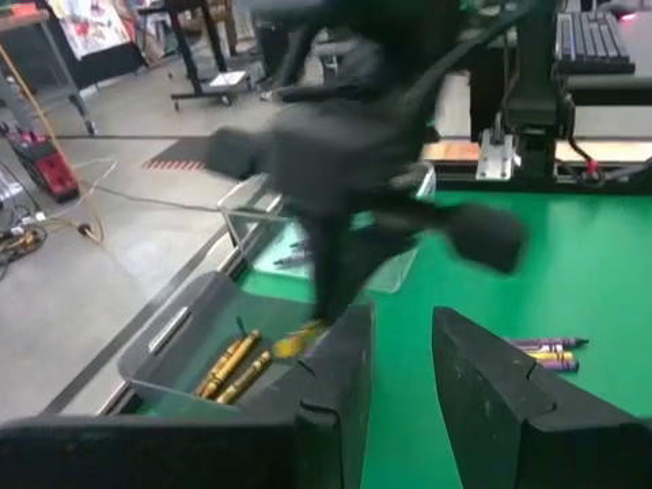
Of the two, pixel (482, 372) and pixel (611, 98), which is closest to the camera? Pixel (482, 372)
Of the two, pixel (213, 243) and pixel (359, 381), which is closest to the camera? Pixel (359, 381)
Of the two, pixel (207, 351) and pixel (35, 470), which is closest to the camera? Pixel (35, 470)
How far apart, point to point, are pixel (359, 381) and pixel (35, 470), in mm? 43 millimetres
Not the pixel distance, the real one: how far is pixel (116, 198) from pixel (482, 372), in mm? 3205 millimetres
